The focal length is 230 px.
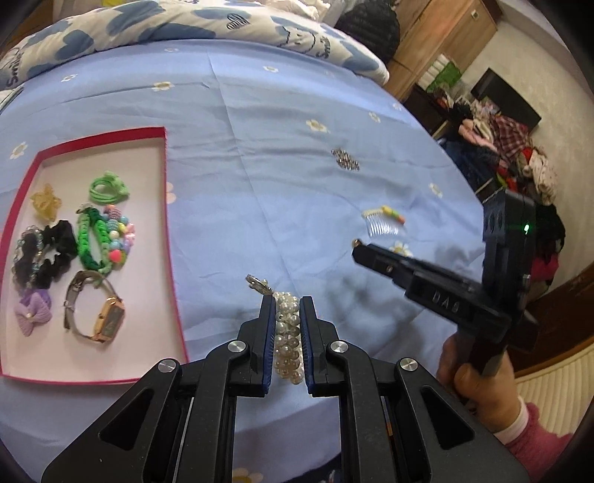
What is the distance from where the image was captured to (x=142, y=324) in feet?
0.493

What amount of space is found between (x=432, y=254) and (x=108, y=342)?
421mm

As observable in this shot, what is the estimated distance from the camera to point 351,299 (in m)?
0.231

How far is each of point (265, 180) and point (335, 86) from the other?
609mm

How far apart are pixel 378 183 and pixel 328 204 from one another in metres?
0.148

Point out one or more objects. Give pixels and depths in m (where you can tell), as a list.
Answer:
- folded quilt (222, 22)
- white pearl hair clip (287, 334)
- red-rimmed tray (160, 178)
- gold watch (108, 319): 0.124 m

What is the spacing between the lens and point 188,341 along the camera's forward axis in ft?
0.519

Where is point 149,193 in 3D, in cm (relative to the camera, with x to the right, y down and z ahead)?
(-15.0, -5.7, 21.5)

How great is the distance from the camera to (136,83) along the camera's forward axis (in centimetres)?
30.7

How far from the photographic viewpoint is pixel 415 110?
158.5cm

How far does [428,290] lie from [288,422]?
14.5 centimetres

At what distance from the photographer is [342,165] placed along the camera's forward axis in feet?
1.212

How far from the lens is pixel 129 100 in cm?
27.9

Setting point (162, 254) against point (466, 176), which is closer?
point (162, 254)

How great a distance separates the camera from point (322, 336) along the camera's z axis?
0.085m

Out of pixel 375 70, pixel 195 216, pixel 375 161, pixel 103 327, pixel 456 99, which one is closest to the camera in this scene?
pixel 103 327

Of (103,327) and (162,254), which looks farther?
(162,254)

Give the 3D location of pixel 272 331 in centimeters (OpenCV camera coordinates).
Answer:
(-0.6, 3.7, 9.3)
